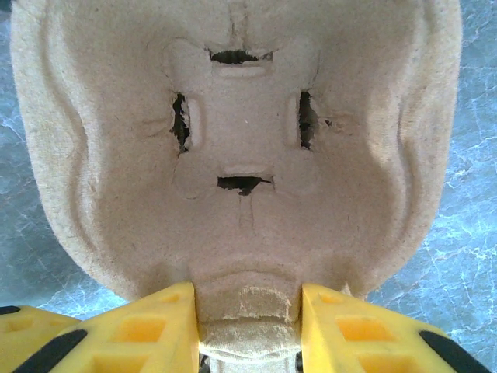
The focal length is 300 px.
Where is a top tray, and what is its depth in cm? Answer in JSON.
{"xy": [233, 140], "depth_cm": 11.7}
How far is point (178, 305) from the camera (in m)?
0.08
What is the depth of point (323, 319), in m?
0.07
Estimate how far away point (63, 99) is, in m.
0.07
